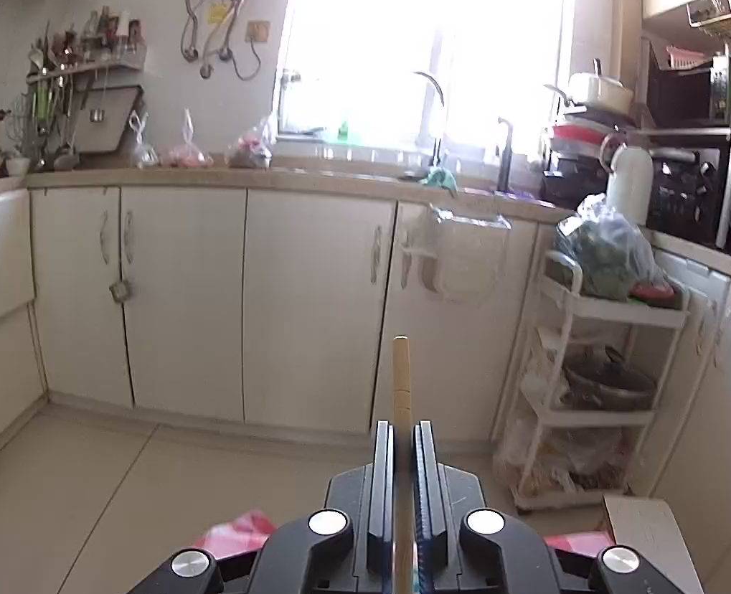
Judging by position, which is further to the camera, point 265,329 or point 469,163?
point 469,163

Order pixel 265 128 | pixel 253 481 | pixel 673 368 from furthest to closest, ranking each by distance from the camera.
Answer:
pixel 265 128 → pixel 253 481 → pixel 673 368

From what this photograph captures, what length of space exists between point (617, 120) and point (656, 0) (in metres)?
0.661

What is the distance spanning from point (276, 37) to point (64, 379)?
1.416 metres

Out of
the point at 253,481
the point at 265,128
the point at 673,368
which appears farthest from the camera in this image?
the point at 265,128

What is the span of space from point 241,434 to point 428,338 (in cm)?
64.0

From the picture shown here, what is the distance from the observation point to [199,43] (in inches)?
55.31

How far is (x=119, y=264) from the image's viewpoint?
1100 mm

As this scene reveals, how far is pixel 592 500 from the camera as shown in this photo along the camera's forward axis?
104.9 centimetres

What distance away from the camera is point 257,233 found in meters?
1.098

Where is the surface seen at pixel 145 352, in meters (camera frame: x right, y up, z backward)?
(-0.652, -0.154, -1.183)

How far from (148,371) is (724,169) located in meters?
1.820

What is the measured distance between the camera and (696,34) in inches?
43.33

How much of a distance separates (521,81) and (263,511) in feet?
5.696

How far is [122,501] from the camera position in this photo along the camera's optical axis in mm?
948

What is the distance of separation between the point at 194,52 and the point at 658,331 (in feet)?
6.001

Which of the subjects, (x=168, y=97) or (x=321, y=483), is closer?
(x=321, y=483)

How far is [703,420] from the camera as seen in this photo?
801 millimetres

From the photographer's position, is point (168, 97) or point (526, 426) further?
point (168, 97)

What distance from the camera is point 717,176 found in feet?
3.153

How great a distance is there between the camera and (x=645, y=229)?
111.1 cm

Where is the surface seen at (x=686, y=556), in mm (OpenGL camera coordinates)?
(607, -489, -565)

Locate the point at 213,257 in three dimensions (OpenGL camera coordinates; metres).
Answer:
(-0.398, 0.105, -1.110)
